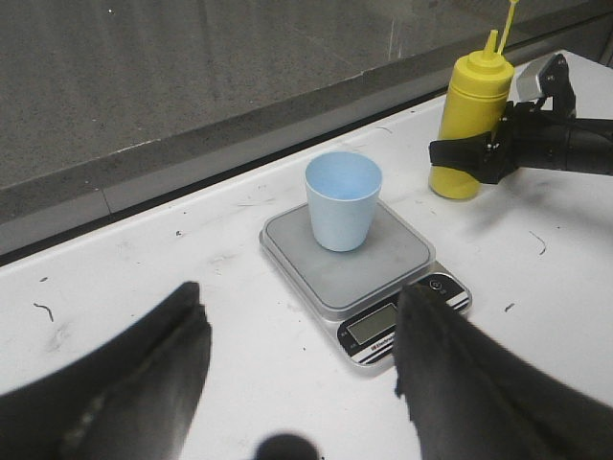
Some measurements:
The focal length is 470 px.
hey which is further back, the spot at <491, 402> or the spot at <312, 317> It's the spot at <312, 317>.
Quick one: depth of the spot at <554, 445>? Somewhere near 6.2 centimeters.
The spot at <11, 325> is how far from the spot at <312, 317>? It comes to 29.6 centimeters.
Checking: how far is the spot at <11, 325> from my camera right now? About 46.6 centimeters from the camera.
Distance of the spot at <301, 36> relative to the spot at <102, 154>? Best guess: 37.8 centimeters.
Which is farther from the spot the photo was taken from, the spot at <301, 36> or the spot at <102, 154>? The spot at <301, 36>.
